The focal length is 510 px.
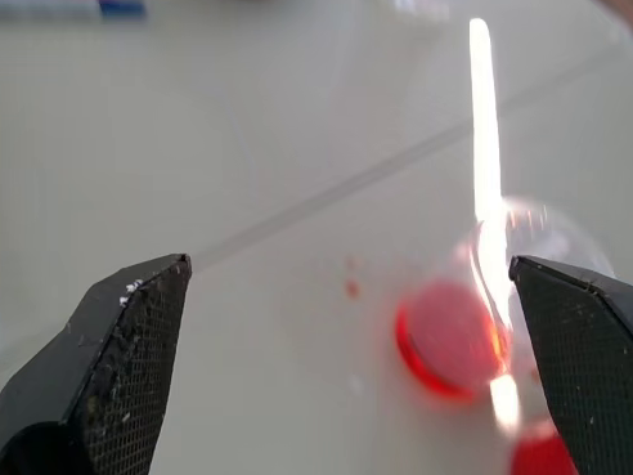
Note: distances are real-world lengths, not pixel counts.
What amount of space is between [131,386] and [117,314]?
0.034 feet

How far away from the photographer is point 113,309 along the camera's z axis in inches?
2.75

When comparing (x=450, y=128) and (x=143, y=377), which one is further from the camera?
(x=450, y=128)

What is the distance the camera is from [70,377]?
0.060 m

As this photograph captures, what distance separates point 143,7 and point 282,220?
0.204 metres

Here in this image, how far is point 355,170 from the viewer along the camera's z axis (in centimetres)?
35.9

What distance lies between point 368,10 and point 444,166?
187 millimetres

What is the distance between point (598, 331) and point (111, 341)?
68mm

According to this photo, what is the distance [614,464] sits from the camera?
0.072 m

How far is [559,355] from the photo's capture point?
0.287 ft

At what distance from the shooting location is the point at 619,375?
71 mm

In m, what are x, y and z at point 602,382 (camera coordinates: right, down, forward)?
(0.041, 0.021, 0.074)

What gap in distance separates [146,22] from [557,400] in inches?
14.65

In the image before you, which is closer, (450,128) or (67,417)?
(67,417)

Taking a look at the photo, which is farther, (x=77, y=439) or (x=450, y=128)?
(x=450, y=128)

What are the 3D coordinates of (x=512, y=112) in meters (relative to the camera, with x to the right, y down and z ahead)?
(0.184, -0.117, 0.480)

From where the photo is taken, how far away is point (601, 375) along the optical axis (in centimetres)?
7.5

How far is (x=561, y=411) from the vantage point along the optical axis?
3.41 inches

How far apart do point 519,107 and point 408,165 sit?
177 millimetres

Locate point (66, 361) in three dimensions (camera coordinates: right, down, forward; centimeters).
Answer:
(-3.1, 1.5, 6.2)

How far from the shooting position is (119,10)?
0.360 meters
